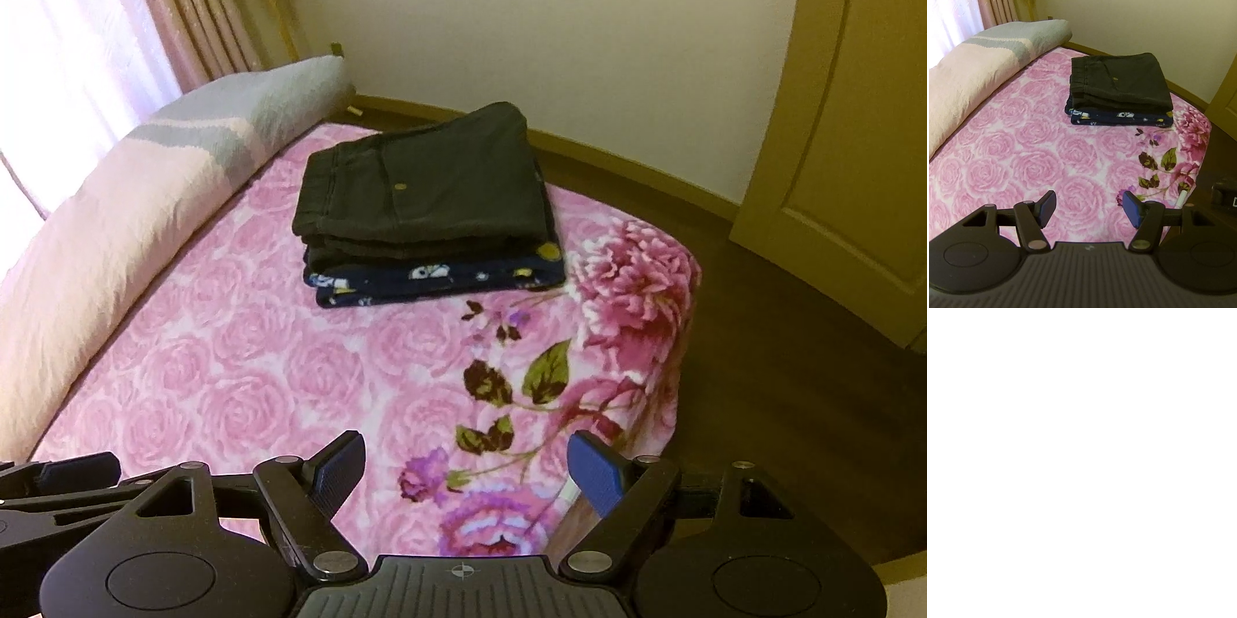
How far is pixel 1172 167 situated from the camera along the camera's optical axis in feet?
1.44

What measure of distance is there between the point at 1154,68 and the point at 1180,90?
3.429ft

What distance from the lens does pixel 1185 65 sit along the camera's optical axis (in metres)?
1.11

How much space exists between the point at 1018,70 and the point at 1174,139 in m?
0.68

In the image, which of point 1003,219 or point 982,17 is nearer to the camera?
point 1003,219

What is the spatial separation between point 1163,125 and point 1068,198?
348mm

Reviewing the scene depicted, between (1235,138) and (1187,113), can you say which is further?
(1235,138)

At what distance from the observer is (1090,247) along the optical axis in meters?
0.06

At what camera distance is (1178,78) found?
123.9 cm

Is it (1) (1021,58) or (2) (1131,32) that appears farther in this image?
(2) (1131,32)

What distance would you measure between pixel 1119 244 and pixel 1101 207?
14.06 inches

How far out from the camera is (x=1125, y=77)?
475 mm

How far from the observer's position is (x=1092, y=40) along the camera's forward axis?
1.54 meters

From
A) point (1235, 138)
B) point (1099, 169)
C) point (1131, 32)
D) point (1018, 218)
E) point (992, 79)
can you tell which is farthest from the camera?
point (1131, 32)

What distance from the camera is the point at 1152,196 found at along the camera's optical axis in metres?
0.41

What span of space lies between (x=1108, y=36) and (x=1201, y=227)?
175.4 centimetres

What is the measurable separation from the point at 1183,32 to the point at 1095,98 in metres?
1.11

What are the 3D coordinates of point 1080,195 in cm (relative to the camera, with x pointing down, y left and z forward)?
(10.1, 0.6, 42.2)

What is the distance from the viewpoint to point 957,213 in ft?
1.34

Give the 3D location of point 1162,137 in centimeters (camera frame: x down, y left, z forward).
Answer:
(-5.0, -23.5, 48.6)

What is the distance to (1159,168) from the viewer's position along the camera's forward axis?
0.44 m

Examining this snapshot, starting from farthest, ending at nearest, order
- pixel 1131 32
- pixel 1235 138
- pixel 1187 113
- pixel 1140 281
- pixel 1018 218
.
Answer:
pixel 1131 32 → pixel 1235 138 → pixel 1187 113 → pixel 1018 218 → pixel 1140 281

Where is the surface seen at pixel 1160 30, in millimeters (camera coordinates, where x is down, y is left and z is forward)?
(-951, -587, 1028)
